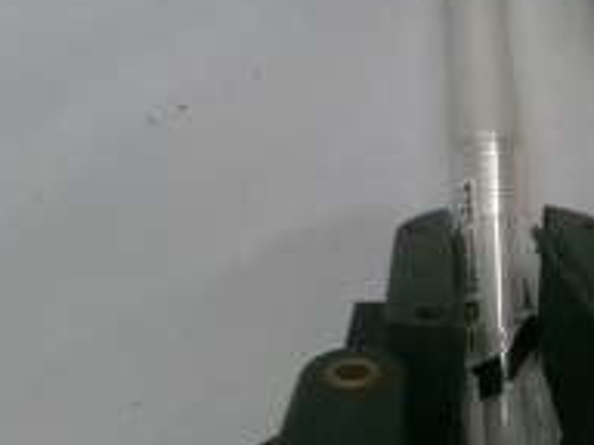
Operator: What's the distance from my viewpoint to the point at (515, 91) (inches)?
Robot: 4.8
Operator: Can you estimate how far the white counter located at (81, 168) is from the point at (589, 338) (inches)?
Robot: 3.7
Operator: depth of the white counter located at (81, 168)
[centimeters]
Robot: 13.0
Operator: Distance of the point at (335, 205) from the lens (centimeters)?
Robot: 12.0
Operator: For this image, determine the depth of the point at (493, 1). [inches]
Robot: 4.8
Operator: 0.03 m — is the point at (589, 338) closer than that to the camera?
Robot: No
